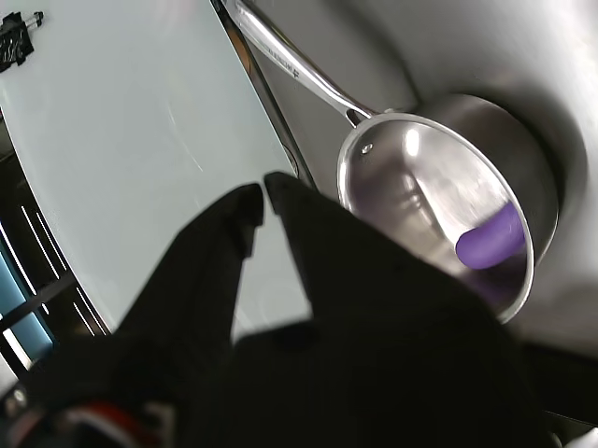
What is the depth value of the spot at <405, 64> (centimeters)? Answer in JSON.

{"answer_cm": 37}

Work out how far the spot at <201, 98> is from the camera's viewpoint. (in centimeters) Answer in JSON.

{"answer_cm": 56}

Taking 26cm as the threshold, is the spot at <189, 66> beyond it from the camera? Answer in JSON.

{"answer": true}

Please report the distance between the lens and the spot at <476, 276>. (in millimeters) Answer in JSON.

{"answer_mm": 385}

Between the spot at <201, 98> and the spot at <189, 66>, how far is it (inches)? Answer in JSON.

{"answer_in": 2}

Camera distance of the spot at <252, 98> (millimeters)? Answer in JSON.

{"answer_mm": 604}

